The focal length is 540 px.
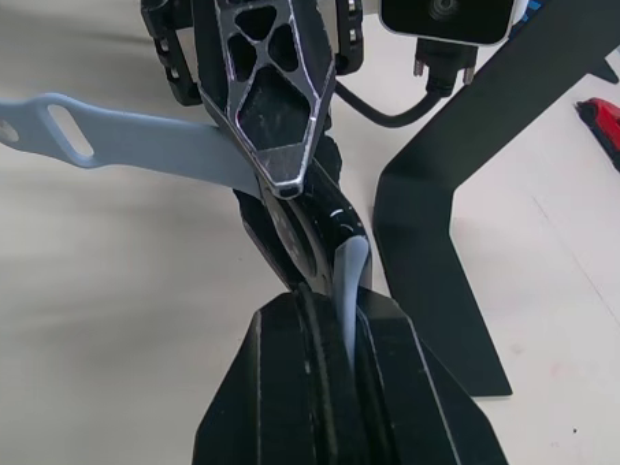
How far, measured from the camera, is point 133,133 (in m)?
0.108

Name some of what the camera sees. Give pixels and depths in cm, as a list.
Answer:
- strap (349, 281): 8.3 cm

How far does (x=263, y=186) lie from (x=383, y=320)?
1.46 inches

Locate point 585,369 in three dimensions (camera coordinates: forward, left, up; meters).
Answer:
(0.301, -0.147, -0.074)

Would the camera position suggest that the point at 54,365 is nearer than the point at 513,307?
Yes

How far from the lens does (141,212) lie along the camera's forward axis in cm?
21.2

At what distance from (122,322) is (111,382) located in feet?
0.072

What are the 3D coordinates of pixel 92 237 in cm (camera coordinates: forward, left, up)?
(19.4, 8.0, -0.2)

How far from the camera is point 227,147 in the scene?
0.105 m

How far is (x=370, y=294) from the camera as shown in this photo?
83 mm

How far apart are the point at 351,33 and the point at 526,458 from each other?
0.193m

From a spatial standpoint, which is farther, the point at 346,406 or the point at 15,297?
the point at 15,297

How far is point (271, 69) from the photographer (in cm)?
10.6

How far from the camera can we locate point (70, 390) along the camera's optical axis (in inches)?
6.31

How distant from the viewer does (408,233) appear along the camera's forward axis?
0.947ft

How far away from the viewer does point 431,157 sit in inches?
11.02

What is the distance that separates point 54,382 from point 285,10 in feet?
0.415

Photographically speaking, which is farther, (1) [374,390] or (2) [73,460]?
(2) [73,460]
